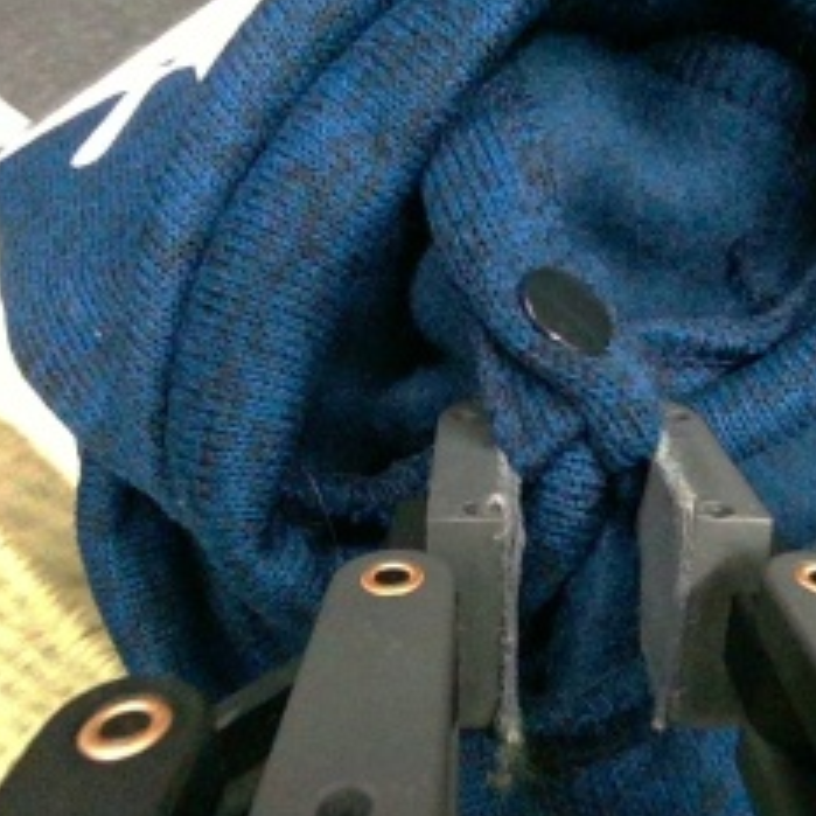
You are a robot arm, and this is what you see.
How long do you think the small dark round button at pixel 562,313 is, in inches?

around 0.5 inches

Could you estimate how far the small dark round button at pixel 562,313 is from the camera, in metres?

Maybe 0.090 metres.

